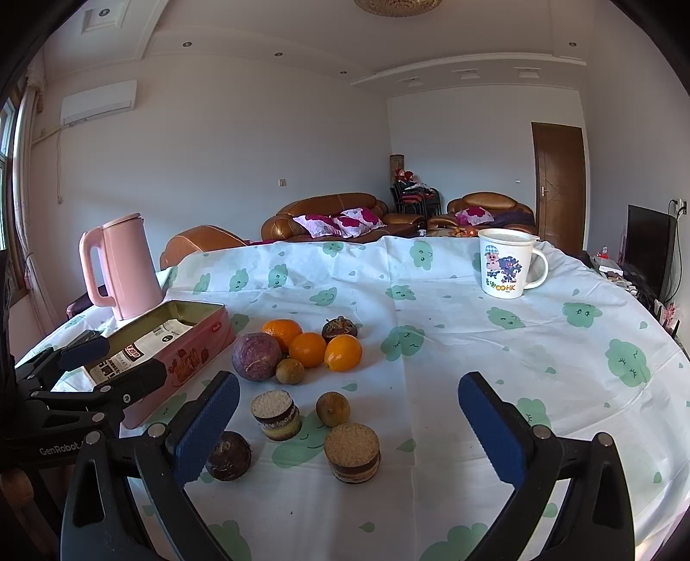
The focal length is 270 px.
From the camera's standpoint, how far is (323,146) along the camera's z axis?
3.24 meters

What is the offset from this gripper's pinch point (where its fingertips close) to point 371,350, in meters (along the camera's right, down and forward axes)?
(0.024, 0.021, 0.154)

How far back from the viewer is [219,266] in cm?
54.9

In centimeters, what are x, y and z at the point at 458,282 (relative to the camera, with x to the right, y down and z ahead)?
(19.5, -2.6, 44.3)

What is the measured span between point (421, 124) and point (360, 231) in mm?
2782

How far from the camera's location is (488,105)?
3006 millimetres

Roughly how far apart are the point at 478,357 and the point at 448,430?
0.341 ft

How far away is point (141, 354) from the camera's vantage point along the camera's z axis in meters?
0.29

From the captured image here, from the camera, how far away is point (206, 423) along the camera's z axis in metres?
0.07

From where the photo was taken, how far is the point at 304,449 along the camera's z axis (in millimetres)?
172

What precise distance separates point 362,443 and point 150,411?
0.22 meters

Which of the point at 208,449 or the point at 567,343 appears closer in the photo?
the point at 208,449

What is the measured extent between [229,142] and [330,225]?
1.48 metres

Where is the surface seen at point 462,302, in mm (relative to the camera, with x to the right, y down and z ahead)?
(169, 8, 367)

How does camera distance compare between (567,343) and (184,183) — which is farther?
(184,183)

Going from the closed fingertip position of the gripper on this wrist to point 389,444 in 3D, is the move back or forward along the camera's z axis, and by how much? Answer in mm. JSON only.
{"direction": "forward", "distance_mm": 38}

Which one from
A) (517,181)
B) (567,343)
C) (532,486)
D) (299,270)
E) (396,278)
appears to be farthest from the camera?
(517,181)

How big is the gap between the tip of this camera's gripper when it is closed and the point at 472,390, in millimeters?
61

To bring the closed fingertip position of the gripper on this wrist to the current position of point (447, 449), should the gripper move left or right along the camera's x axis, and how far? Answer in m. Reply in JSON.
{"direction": "right", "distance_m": 0.068}

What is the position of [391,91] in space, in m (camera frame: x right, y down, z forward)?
(0.768, -3.672, 3.627)

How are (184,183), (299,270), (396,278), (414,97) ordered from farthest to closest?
(414,97) → (184,183) → (299,270) → (396,278)

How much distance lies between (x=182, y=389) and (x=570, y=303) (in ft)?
1.63

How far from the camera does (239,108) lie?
2219 mm

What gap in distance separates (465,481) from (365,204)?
12.392ft

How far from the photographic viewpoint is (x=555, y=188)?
2.91 meters

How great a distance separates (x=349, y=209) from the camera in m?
3.38

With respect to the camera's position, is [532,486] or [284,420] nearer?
[532,486]
